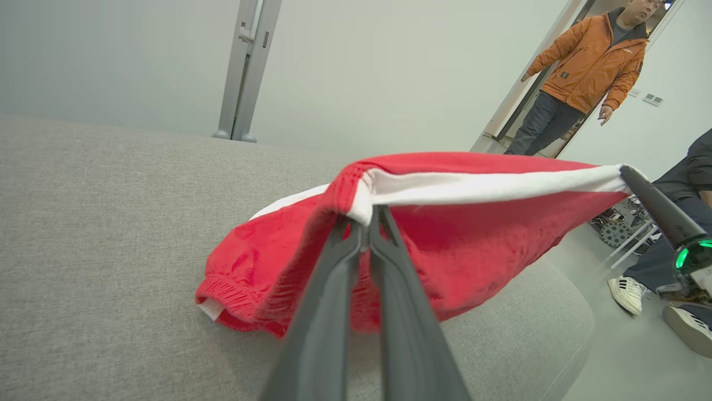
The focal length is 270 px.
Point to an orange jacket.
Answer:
(595,62)

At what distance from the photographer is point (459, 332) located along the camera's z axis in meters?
0.293

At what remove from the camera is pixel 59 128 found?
0.299 meters

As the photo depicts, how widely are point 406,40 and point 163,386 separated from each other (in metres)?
0.872

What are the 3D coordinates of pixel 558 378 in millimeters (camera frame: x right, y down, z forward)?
(248, 232, 319)

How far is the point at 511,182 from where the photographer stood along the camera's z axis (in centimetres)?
13.0

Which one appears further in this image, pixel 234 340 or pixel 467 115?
pixel 467 115

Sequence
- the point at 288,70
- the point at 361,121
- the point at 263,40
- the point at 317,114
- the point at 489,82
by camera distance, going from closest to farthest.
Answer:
1. the point at 263,40
2. the point at 288,70
3. the point at 317,114
4. the point at 361,121
5. the point at 489,82

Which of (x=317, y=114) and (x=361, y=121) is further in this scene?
(x=361, y=121)

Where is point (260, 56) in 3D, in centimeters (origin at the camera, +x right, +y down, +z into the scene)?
(-22.5, -31.6, 63.4)

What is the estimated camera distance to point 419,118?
0.993 m

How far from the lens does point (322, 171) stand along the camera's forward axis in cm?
44.7

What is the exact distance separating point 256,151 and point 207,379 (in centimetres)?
32.2

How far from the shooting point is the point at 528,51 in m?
1.020

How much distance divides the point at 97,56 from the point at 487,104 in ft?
4.025

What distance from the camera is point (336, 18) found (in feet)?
2.156

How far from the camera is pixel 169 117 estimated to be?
0.619m

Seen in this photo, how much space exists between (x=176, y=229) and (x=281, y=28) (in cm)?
55.3
